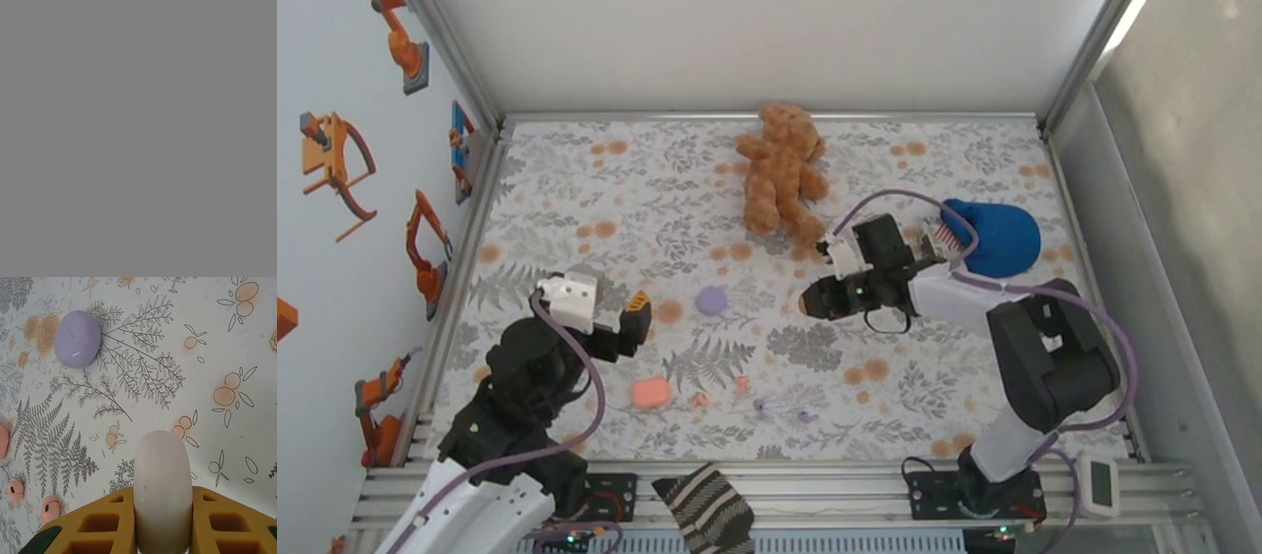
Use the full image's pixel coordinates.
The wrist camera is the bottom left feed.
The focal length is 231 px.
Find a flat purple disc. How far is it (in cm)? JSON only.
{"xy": [78, 338], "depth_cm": 18.5}
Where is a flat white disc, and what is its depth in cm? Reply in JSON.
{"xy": [163, 481], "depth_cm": 7.3}
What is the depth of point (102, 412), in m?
0.191
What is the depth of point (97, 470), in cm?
18.9
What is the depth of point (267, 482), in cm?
11.7
